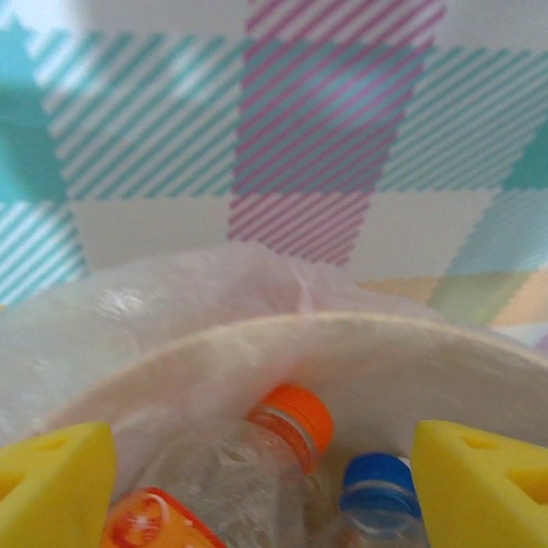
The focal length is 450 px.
Question: does moving the orange cap at (295,400) to the orange label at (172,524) mean bringing it closer to the camera or farther from the camera?
Answer: Closer.

Question: With the bottle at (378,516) as the reference, is the orange cap at (295,400) to its left or right in the image?
Answer: Left.

Question: Name the horizontal direction in the image that the orange label should be moved to align with the gripper.
Answer: Right.

